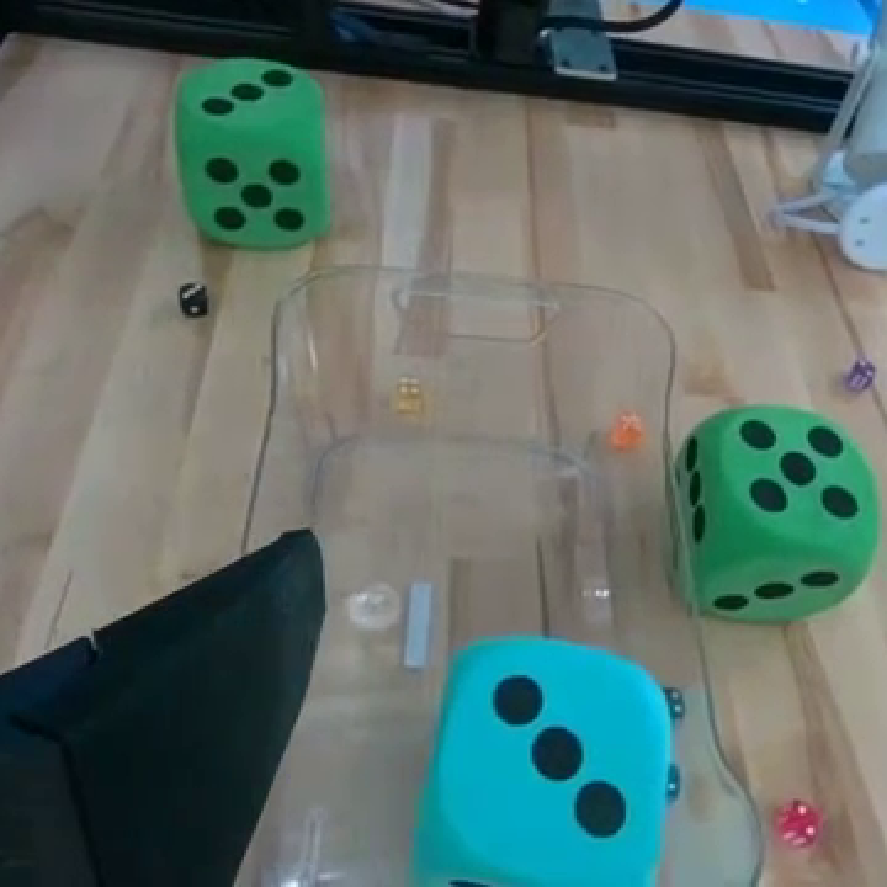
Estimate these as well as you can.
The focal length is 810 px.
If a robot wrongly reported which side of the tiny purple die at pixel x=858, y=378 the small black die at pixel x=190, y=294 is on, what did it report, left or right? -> right
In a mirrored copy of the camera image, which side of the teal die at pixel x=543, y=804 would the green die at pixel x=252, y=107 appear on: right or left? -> right
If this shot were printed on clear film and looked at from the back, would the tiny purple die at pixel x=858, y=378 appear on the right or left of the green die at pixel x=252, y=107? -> left
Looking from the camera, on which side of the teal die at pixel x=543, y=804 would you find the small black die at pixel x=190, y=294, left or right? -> left
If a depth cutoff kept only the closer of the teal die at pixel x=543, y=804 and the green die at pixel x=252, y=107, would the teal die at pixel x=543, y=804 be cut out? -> no
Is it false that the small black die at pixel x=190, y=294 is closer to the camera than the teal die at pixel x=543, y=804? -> yes
